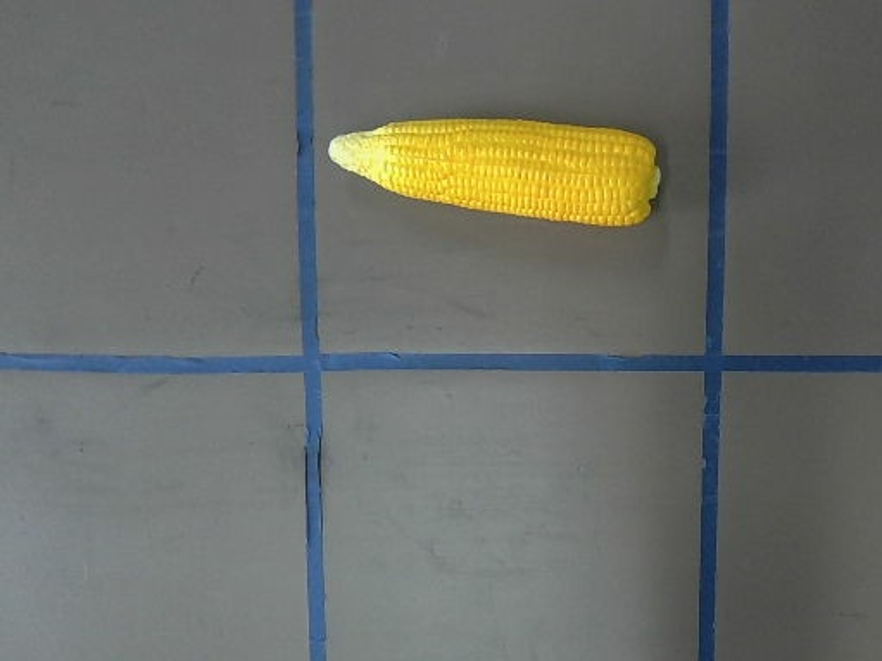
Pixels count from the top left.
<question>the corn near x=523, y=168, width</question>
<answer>4.7 centimetres</answer>
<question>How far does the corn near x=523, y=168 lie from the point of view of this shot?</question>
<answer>42.1 centimetres</answer>
